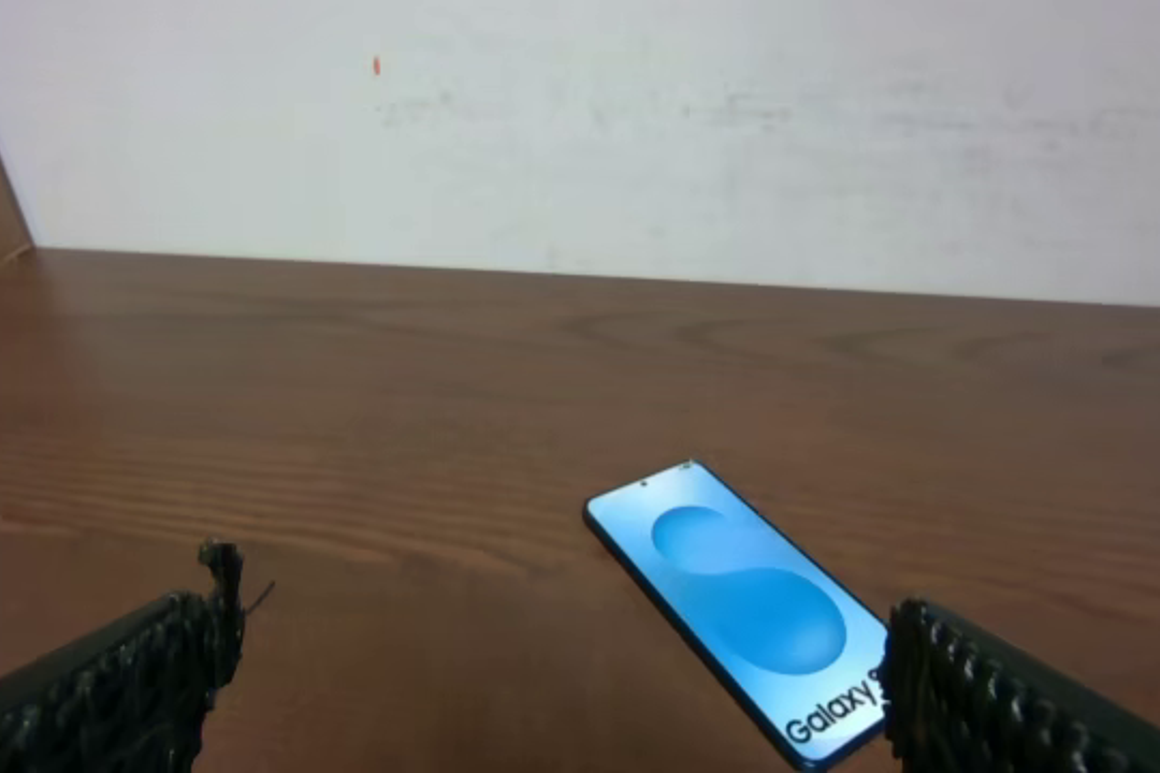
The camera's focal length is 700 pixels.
- What length does the phone at pixel (778, 630) have in metres? Tell me briefly.
- Estimated 0.153 m.
